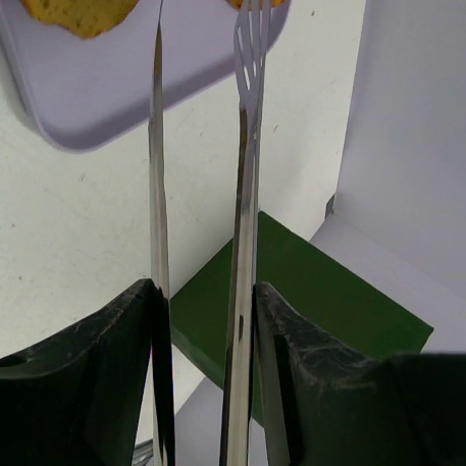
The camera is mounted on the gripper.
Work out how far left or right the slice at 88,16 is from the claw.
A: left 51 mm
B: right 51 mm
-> A
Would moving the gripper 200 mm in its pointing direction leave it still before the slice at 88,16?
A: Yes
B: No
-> B
